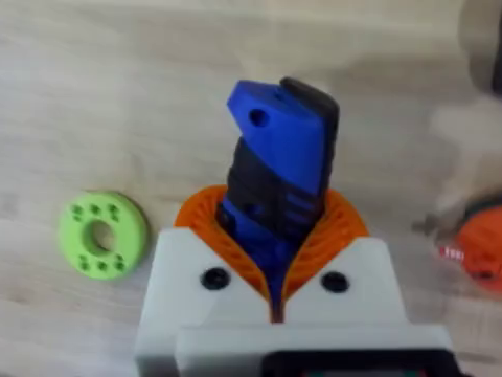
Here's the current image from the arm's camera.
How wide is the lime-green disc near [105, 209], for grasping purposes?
about 3.6 inches
